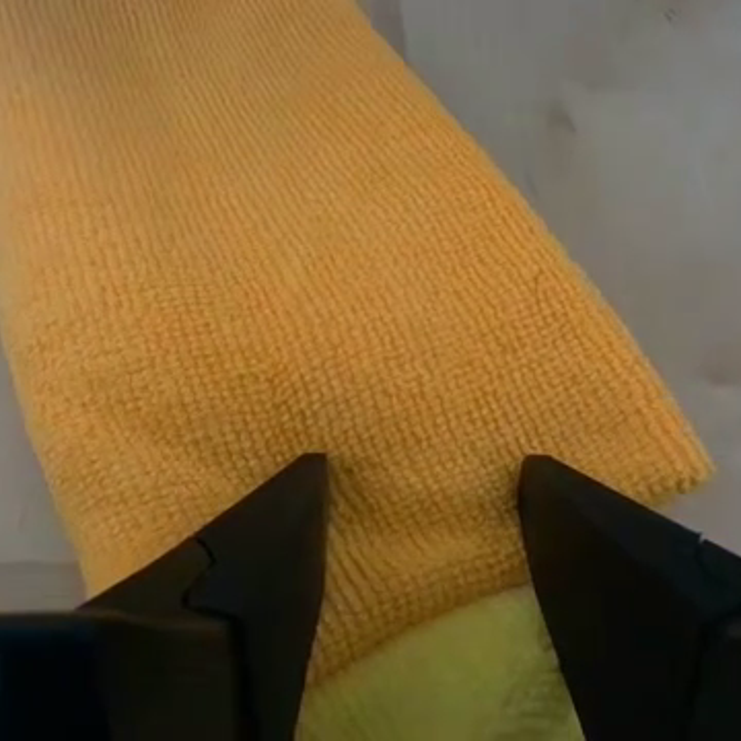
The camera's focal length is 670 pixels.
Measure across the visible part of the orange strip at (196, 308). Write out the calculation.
Real span ~ 10.7 cm
Opposite edges: (18, 395), (492, 165)
Apparent span = sqrt((492 - 18)**2 + (395 - 165)**2) = 527 px
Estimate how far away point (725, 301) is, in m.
0.157
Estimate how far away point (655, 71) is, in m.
0.213
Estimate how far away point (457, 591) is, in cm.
10.4
